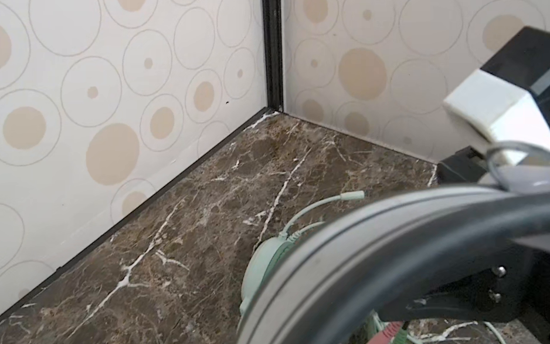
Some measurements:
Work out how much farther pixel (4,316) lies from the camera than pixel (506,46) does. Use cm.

36.4 cm

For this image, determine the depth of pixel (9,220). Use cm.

53.7 cm

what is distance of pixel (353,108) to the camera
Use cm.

87.7 cm

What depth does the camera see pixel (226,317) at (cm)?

52.5 cm

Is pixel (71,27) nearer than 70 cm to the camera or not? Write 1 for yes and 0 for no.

1

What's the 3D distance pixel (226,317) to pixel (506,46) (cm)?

44.8 cm

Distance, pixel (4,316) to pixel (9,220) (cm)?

13.4 cm

